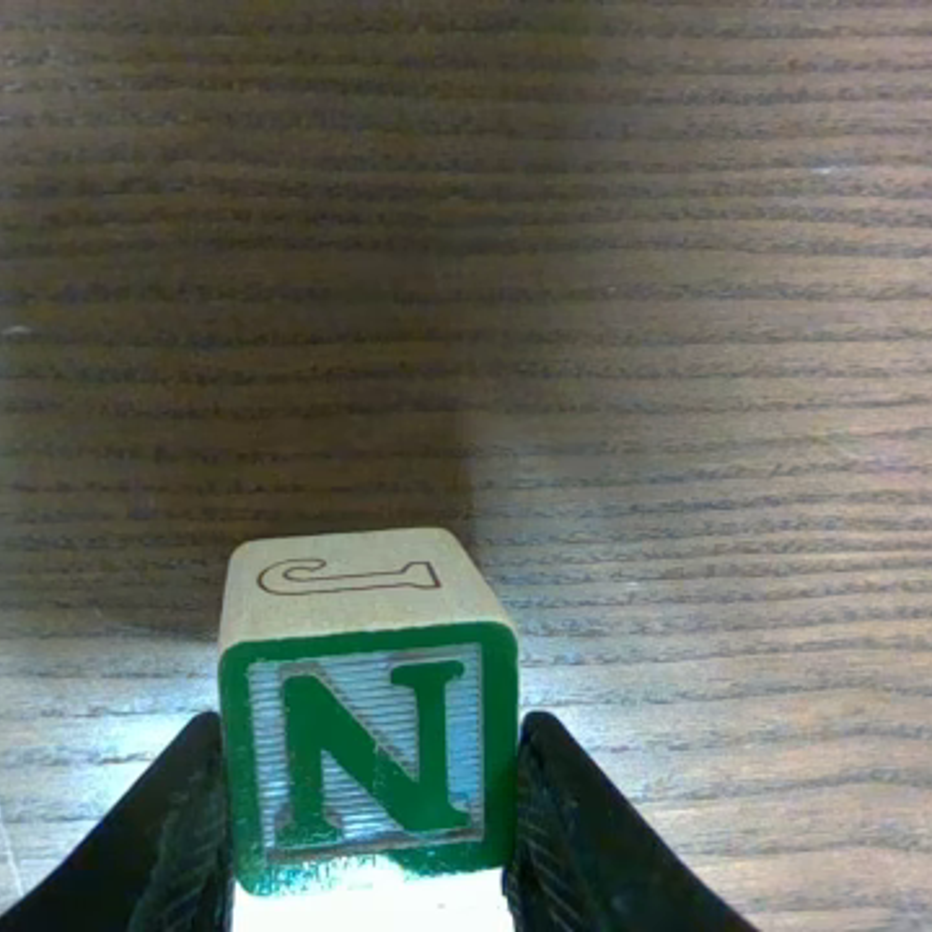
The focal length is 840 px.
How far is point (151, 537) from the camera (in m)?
0.11
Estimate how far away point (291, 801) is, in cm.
8.2
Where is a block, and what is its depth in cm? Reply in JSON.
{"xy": [366, 630], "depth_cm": 8.0}
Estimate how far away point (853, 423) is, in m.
0.11
